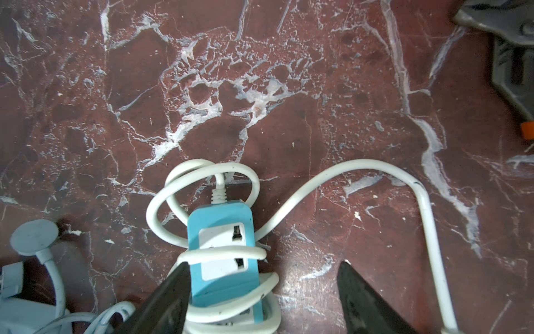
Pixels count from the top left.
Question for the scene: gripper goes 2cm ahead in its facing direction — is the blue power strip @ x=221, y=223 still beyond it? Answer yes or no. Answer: yes
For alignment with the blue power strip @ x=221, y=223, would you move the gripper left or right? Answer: left
